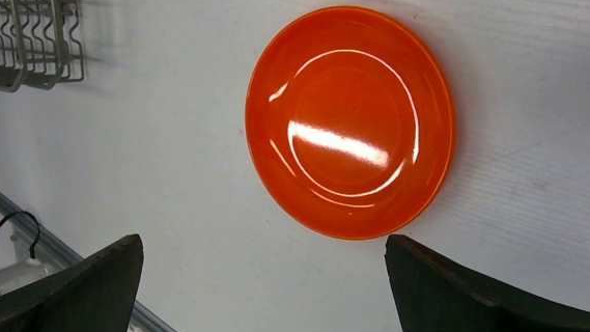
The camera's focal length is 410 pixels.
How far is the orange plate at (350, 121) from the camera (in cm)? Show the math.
True span ≈ 14.8 cm
Opposite edges: (350, 6), (350, 239)
Apparent span = 239 - 6 = 233 px
Distance from the camera = focal length * true span / apparent span = 410 * 14.8 / 233 = 26.0 cm
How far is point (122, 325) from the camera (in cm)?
12.8
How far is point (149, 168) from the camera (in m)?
0.43
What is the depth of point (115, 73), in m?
0.42
